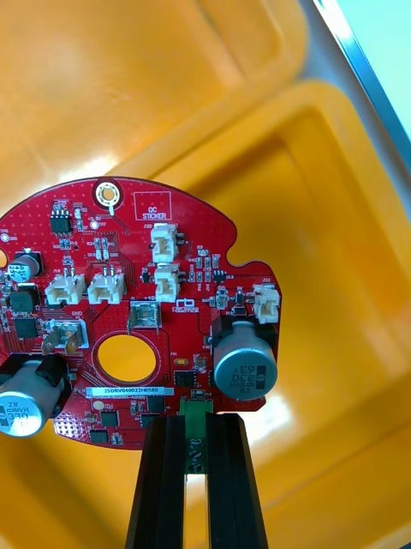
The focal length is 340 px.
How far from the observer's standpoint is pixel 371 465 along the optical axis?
28.8cm

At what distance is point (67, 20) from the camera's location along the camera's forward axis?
22.2 cm

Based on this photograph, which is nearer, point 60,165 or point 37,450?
point 60,165

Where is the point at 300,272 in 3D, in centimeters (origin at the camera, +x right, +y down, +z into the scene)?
(8.1, 0.5, 26.2)

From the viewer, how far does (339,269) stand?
0.263 metres

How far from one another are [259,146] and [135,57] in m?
0.114

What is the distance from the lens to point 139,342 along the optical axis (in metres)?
0.265

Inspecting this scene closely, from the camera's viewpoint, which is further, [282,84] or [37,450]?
[37,450]

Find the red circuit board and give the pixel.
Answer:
(128, 318)

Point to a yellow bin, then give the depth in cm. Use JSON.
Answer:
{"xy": [342, 299], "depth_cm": 26.8}

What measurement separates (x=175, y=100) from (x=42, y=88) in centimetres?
9.1

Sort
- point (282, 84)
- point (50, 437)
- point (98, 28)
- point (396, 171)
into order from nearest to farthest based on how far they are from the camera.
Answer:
point (282, 84) → point (98, 28) → point (396, 171) → point (50, 437)

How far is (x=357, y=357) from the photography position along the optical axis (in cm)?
27.7

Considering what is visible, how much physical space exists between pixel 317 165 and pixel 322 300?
105mm

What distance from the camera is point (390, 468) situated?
28.3 cm

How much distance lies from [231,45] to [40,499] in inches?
14.38

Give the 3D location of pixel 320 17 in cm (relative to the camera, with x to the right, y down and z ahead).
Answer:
(8.4, -17.0, 22.7)

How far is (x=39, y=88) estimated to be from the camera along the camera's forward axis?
22.9 cm

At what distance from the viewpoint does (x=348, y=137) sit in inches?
7.19
